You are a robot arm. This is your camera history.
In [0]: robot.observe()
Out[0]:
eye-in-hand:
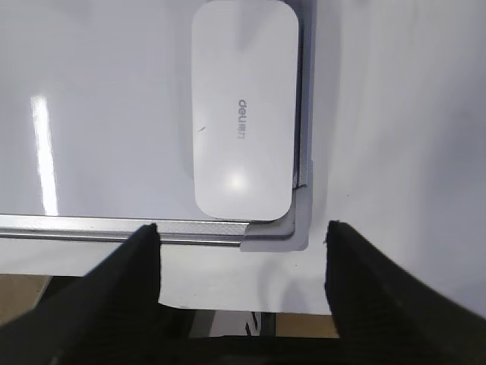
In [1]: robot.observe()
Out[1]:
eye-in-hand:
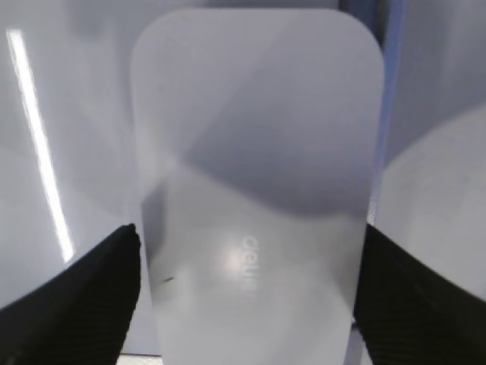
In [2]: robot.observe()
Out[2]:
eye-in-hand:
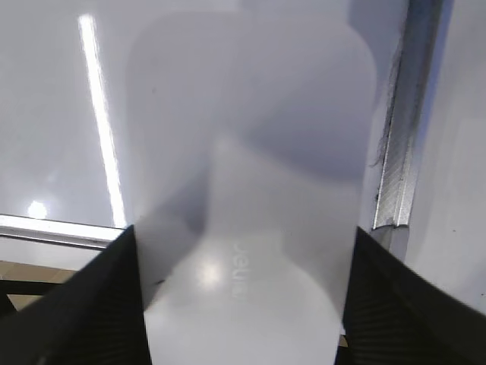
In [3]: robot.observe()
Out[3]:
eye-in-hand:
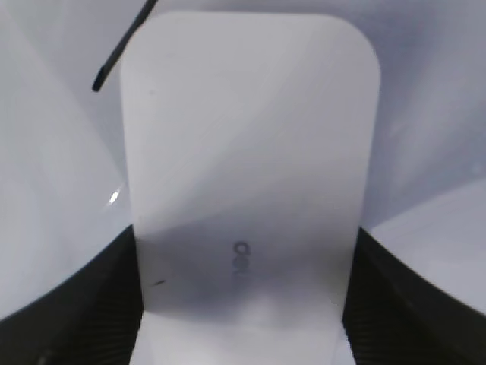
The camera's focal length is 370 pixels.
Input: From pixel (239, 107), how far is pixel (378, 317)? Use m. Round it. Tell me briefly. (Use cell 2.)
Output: Somewhere around 0.06 metres.
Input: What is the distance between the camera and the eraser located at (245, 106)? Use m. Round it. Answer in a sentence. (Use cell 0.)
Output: The depth is 0.22 metres.
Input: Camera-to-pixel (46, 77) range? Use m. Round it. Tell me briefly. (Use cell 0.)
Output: Around 0.26 metres.
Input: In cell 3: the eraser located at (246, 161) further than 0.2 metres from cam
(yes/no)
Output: no
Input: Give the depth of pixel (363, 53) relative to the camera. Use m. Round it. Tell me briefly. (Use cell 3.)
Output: 0.08 metres from the camera.
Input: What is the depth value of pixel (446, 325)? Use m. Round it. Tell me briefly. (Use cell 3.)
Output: 0.07 metres or so.
